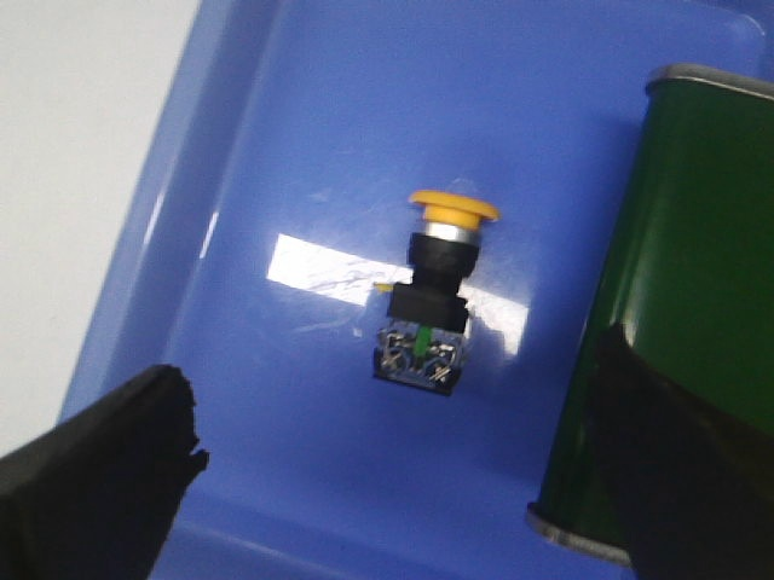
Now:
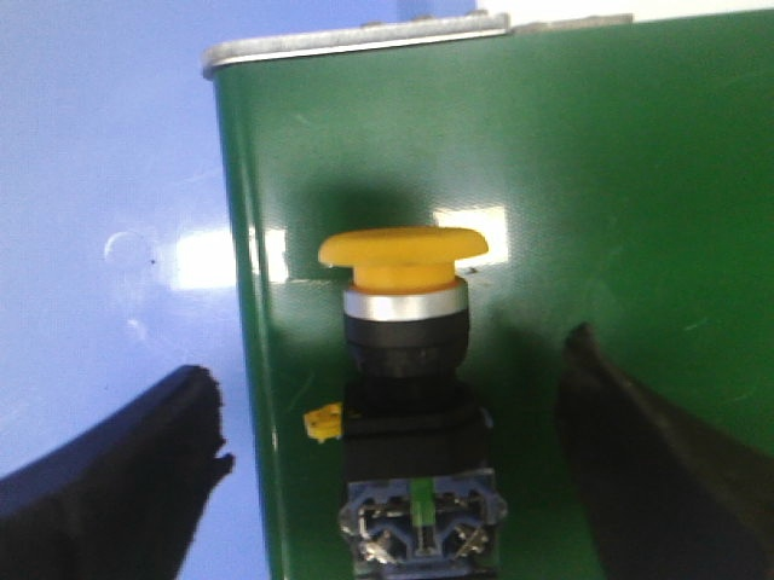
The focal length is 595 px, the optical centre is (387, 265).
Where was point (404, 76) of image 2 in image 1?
out of view
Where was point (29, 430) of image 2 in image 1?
[343, 308]
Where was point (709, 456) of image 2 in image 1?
on the gripper
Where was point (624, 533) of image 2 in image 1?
on the gripper
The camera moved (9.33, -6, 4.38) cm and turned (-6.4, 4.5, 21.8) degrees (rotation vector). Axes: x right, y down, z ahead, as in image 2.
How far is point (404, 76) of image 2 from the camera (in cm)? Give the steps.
In image 1: out of view, so can't triangulate
Depth by eye ≈ 14.4 cm
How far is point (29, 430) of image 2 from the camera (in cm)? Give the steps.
In image 1: (343, 308)
Lens distortion: small
Without the rotation = (343, 308) rotated by (6.4, -4.5, -21.8) degrees = (304, 265)
Shift in x = 304 - 29 = 275 px
Pixels from centre = 304 - 387 = -83 px
Depth = (focal length × move right - pixels from centre × move ahead) / shift = (595 × 9.33 - (-83) × 4.38) / 275 = (5551.35 - (-363.54)) / 275 = 5914.89 / 275 = 21.5 cm
